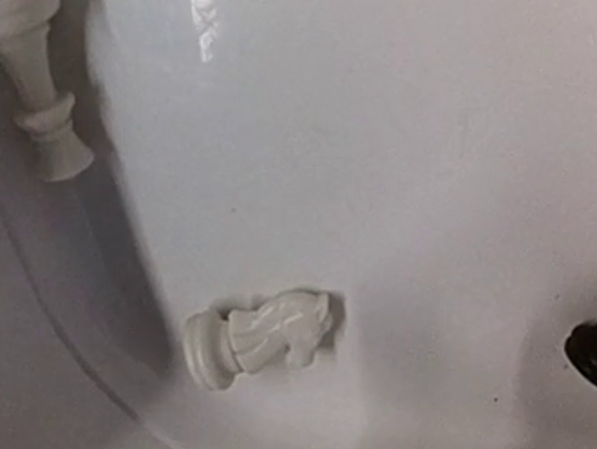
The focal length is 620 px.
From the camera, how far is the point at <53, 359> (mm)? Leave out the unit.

132

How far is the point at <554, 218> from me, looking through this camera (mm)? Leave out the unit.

102

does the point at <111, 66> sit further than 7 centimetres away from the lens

Yep.

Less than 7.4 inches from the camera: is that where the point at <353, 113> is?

Yep.

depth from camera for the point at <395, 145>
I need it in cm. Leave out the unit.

10.3

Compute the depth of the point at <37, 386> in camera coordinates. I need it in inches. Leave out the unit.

5.0

